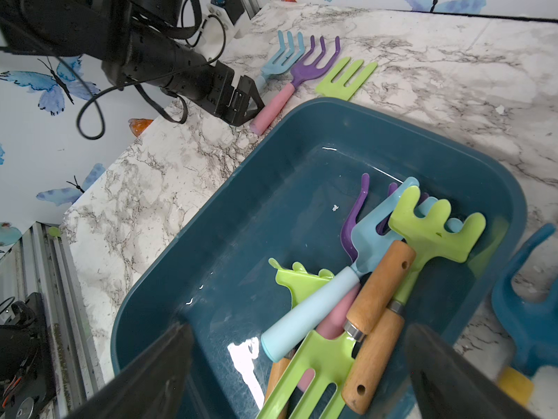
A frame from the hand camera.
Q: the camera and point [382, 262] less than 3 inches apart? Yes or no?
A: No.
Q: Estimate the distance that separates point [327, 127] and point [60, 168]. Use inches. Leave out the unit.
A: 24.2
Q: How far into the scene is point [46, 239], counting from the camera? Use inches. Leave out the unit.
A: 21.7
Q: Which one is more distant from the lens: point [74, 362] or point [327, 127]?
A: point [74, 362]
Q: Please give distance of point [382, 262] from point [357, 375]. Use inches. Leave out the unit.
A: 3.4
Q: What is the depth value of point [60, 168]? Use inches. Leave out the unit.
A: 21.9
